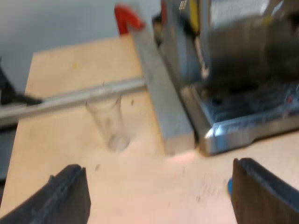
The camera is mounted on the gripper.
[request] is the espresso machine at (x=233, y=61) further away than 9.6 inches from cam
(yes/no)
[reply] yes
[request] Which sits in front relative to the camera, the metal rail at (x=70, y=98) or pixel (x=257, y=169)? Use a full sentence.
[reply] In the comparison between the metal rail at (x=70, y=98) and pixel (x=257, y=169), the closer to the camera is pixel (x=257, y=169).
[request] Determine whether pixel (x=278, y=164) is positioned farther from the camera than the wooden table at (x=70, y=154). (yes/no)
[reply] no
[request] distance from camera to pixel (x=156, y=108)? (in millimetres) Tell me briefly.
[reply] The camera is separated from pixel (x=156, y=108) by 502 millimetres.
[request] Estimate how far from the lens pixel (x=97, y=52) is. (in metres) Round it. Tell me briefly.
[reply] Pixel (x=97, y=52) sits 0.75 metres from the camera.
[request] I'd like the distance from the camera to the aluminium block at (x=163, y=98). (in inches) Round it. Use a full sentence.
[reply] Looking through the camera, the aluminium block at (x=163, y=98) is about 20 inches away.
